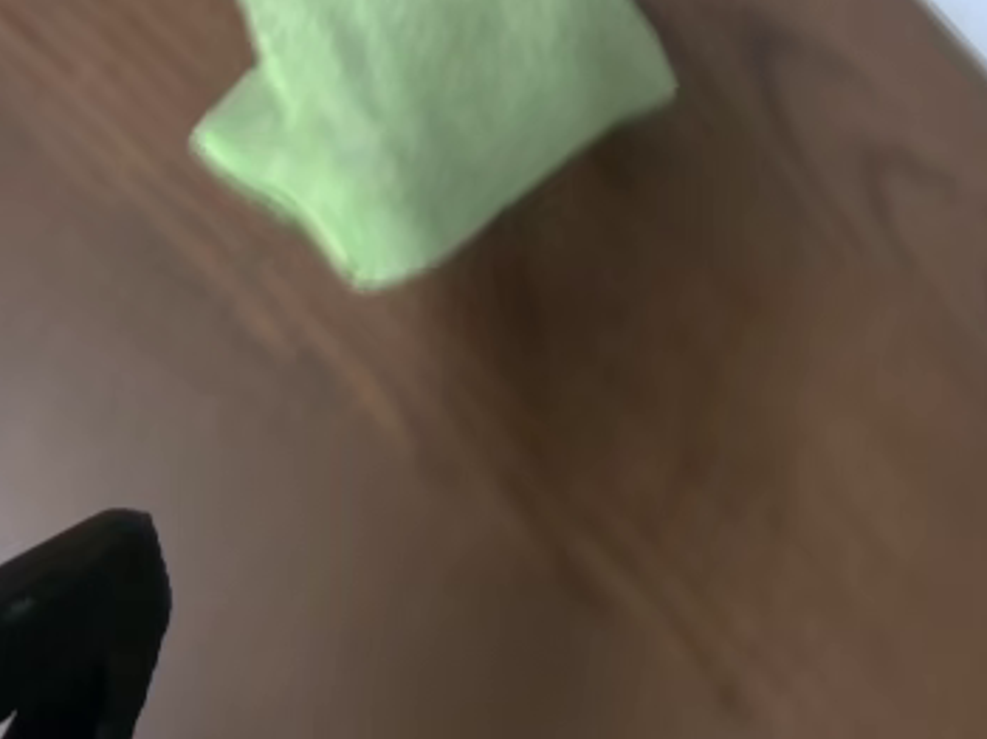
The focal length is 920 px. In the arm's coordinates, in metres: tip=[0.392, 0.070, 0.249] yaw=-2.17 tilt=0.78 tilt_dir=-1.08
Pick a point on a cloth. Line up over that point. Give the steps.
Cloth: at (458, 49)
Where the gripper would land: (268, 469)
Offset right in the image ≈ 0.052 m
Offset up in the image ≈ 0.156 m
Image right, in the arm's axes = (cos(yaw), sin(yaw)) = (cos(-2.17), sin(-2.17)) = (-0.564, -0.826)
Image up, in the arm's axes = (-sin(yaw), cos(yaw)) = (0.826, -0.564)
Move = offset right · image right + offset up · image up = 0.052 · (-0.564, -0.826) + 0.156 · (0.826, -0.564) = (0.100, -0.131) m
New position = tip + move = (0.392, 0.070) + (0.100, -0.131) = (0.492, -0.061) m
Distance to move = √(0.100² + (-0.131)²) = 0.165 m
Lined up before moving (within 0.02 m)? 0.165 ≥ 0.02, so no
